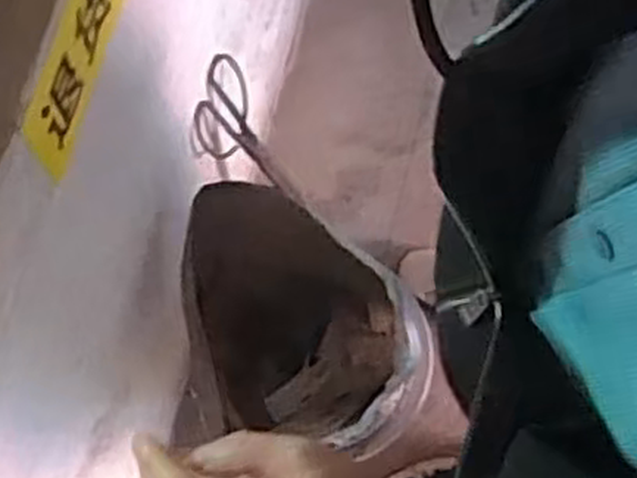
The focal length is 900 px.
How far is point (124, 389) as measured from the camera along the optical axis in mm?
1008

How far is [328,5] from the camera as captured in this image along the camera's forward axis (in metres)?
1.594

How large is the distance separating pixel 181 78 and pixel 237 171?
0.992 feet

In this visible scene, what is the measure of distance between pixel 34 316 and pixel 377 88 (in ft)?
3.230

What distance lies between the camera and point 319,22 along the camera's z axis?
5.193 feet

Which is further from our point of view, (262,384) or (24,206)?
(262,384)

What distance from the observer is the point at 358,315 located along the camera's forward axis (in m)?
1.217

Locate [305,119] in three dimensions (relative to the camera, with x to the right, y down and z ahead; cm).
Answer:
(-2.4, -19.3, 151.3)

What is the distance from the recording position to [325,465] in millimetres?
403

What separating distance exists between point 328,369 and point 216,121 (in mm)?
344

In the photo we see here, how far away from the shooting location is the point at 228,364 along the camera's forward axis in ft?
3.884

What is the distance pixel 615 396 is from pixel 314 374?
2.695ft

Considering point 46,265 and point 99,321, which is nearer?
point 46,265

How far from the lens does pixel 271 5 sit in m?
1.323

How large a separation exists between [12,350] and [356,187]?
2.920 feet

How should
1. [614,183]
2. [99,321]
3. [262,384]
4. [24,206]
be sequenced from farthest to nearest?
[262,384] > [99,321] > [24,206] > [614,183]

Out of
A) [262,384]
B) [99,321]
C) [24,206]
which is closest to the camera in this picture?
[24,206]

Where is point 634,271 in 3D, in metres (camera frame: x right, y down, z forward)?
(0.109, 0.012, 0.322)

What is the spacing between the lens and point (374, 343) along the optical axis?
3.906 feet

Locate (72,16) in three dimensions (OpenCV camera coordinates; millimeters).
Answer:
(-170, -152, 629)

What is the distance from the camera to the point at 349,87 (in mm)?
1554

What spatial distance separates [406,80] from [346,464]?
122.5cm

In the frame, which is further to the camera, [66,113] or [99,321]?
[99,321]
